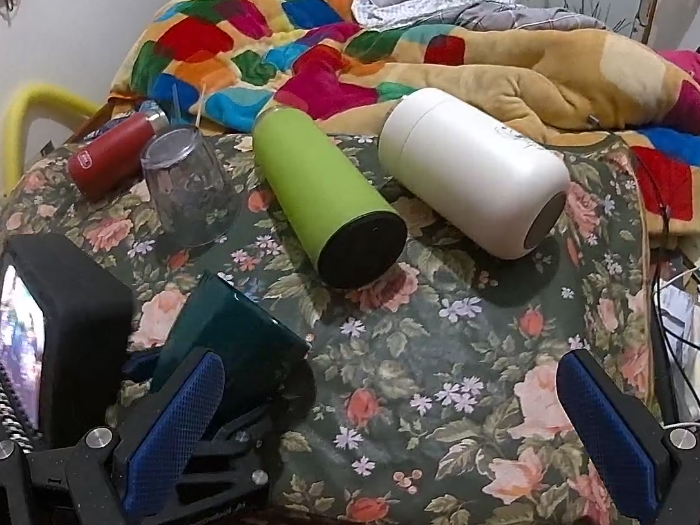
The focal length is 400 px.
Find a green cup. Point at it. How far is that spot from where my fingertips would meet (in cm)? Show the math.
Where the fingertips would meet: pixel (389, 352), depth ≈ 12.9 cm
Green cup: pixel (350, 230), depth ≈ 23.6 cm
Forward = object depth − fingertip depth = 23.6 − 12.9 = 10.7 cm
Right of the fingertips ≈ -2.2 cm
Down from the fingertips ≈ -4.3 cm
Distance = √(forward² + right² + down²) = √(10.7² + (-2.2)² + (-4.3)²) = 11.7 cm
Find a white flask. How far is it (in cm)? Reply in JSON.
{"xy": [500, 187], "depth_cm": 23.7}
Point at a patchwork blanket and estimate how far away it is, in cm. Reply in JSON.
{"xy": [221, 53], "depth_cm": 70.3}
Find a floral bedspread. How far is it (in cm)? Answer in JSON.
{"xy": [436, 480], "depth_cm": 18.9}
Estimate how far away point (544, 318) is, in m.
0.253
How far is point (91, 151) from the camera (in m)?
0.329
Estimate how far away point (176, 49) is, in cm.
66.6
